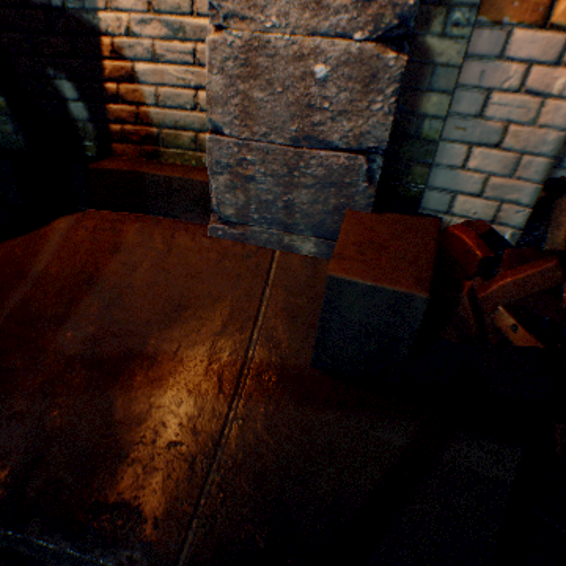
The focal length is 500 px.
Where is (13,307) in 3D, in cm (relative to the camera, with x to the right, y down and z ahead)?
(-119, 11, 208)

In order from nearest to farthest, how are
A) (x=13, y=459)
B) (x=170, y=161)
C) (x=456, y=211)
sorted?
(x=13, y=459), (x=456, y=211), (x=170, y=161)

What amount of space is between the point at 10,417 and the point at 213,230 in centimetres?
112

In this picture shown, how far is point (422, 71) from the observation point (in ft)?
6.01

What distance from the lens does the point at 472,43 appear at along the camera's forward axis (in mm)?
1644

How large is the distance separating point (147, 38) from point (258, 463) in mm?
1665

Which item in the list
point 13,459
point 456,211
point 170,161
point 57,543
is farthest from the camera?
point 170,161

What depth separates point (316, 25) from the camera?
1.63m

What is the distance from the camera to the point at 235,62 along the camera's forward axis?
1.74m

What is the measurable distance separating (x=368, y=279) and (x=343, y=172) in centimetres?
46

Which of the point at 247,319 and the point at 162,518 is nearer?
the point at 162,518

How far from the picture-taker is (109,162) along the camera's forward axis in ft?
7.26

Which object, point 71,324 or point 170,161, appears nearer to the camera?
point 71,324

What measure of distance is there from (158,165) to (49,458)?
4.25 ft

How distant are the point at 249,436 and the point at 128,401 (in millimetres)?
483

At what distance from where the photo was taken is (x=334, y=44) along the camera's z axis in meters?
1.65

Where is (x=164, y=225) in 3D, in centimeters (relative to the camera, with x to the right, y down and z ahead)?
(-56, -27, 227)

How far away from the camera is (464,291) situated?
205cm

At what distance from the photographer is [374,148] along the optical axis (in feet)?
6.10

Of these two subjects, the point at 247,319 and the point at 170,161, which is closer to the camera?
the point at 247,319

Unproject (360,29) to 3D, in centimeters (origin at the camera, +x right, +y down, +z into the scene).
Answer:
(23, -79, 161)

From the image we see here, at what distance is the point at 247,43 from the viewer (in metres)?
1.69

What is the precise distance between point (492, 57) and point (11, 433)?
6.80 feet
